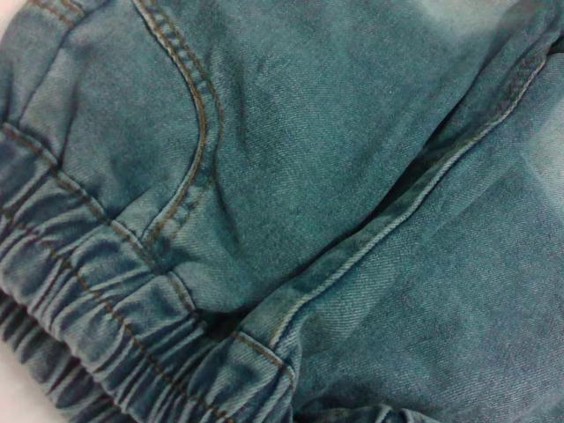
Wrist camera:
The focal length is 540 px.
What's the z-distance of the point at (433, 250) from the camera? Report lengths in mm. roughly 254mm
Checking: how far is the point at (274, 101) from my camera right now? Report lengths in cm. roughly 23cm
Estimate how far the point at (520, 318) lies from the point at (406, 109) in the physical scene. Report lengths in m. roughly 0.11m
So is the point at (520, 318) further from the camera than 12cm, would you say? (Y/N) Y
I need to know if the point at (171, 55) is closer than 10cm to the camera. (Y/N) N
